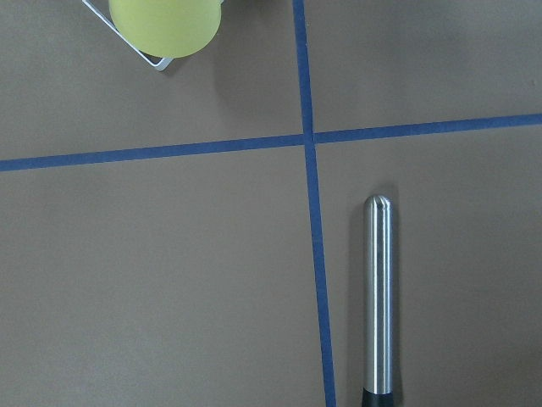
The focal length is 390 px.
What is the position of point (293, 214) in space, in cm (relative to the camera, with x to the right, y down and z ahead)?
(2.0, 0.8, 35.8)

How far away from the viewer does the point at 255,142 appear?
1.167 ft

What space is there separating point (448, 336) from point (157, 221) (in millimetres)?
287

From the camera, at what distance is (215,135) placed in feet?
1.167

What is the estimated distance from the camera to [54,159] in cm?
35.8

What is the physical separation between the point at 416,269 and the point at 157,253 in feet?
0.779

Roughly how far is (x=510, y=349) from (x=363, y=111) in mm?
258

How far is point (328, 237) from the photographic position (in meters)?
0.359

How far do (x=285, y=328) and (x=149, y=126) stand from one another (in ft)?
0.728

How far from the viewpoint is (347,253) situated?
14.16 inches

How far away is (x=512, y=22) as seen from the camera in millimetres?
348

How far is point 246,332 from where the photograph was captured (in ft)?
1.195

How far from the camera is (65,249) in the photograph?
0.362m

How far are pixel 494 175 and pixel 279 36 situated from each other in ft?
0.755

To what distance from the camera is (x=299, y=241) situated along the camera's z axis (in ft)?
1.179

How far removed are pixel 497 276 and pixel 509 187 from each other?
0.082 metres

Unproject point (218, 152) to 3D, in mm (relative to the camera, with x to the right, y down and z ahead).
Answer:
(-48, -48, 356)

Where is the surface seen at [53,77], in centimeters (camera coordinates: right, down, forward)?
(-19.6, -11.6, 35.4)
